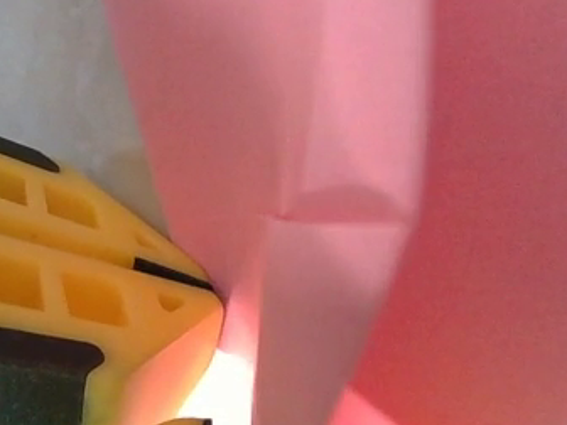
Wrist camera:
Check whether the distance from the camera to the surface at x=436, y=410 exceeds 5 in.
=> Nope
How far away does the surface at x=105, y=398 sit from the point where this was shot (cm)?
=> Approximately 8.1 cm.
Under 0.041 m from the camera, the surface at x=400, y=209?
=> Nope
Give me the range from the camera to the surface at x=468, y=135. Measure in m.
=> Approximately 0.087 m.
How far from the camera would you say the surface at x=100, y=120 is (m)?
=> 0.124 m, roughly.
